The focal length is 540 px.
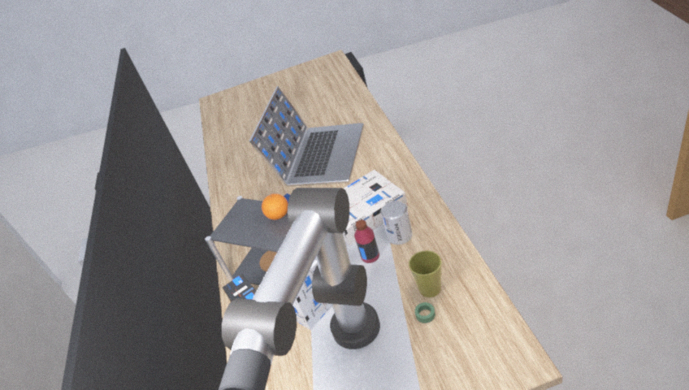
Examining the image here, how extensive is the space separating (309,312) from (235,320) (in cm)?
44.0

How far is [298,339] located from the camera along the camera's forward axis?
137.0 centimetres

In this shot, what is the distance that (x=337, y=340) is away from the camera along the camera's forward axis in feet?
4.299

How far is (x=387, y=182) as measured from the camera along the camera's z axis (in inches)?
65.04

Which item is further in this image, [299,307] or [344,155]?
[344,155]

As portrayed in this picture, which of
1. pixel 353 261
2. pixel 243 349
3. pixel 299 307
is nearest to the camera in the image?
pixel 243 349

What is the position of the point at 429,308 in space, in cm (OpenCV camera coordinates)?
(21.1, 28.2, 133.5)

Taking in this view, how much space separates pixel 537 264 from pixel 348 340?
1497mm

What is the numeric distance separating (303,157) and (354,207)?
0.431 meters

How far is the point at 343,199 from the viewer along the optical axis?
1.110m

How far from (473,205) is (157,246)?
5.624 ft

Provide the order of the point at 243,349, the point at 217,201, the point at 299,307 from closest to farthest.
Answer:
the point at 243,349 → the point at 299,307 → the point at 217,201

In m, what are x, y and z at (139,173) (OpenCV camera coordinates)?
(-0.721, -0.076, 1.887)

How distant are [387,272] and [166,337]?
2.242ft

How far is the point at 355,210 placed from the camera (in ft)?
5.220

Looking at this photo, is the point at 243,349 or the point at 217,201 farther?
the point at 217,201

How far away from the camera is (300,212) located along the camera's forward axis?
108.7 cm

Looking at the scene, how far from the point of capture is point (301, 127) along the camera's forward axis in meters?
2.052

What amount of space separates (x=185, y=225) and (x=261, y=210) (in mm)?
874

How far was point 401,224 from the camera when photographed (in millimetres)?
1482

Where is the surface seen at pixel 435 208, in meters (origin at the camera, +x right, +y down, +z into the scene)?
(0.272, 0.040, 1.613)

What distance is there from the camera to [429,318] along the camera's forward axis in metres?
1.307

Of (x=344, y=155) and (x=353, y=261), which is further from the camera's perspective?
(x=344, y=155)
